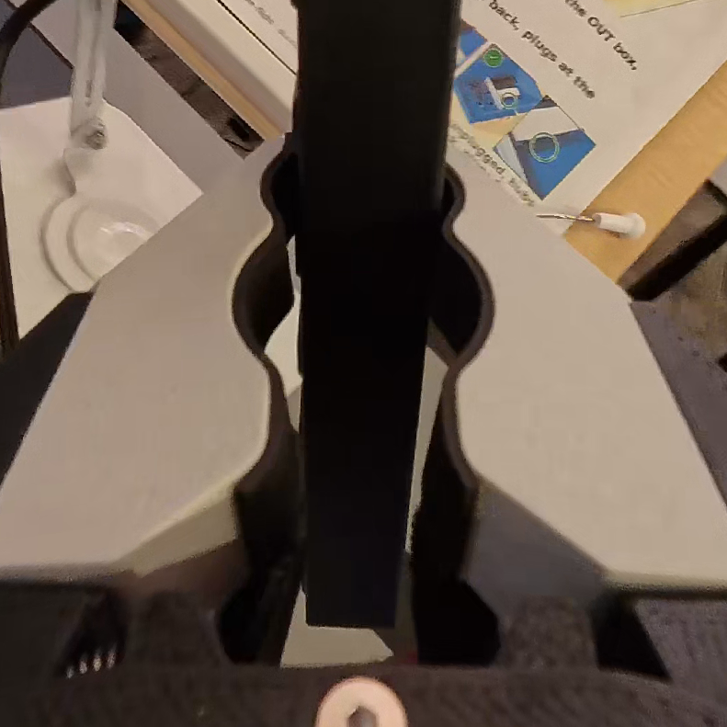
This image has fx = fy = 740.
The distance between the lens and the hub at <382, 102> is 9.5 centimeters.
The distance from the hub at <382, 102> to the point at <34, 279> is 30.7 centimeters.
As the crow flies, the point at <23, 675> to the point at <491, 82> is 25.1 centimeters.
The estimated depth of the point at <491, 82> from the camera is 26.2 centimeters.
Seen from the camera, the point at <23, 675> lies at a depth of 6.1 centimeters.
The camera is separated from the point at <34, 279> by 35.5 centimeters.
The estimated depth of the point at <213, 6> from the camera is 24.0 centimeters.
